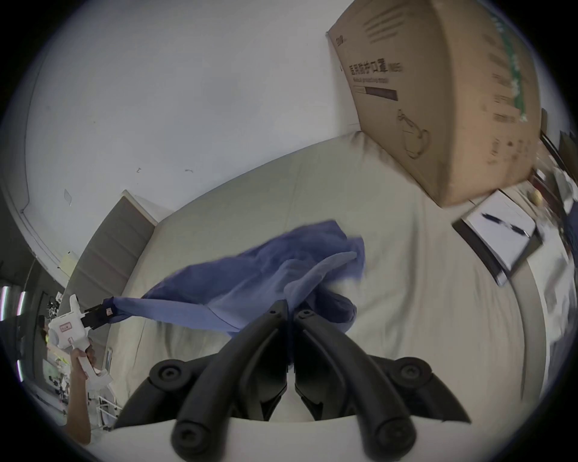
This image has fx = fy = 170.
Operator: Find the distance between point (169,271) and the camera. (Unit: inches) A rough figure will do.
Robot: 21 inches.
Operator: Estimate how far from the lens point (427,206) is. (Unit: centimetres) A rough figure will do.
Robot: 30 centimetres.
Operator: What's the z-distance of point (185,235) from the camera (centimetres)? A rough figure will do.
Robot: 66 centimetres.
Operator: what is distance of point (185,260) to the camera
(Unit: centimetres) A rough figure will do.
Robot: 53 centimetres.
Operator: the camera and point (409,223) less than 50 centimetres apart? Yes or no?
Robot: Yes.
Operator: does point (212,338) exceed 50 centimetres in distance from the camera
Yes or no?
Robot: No.
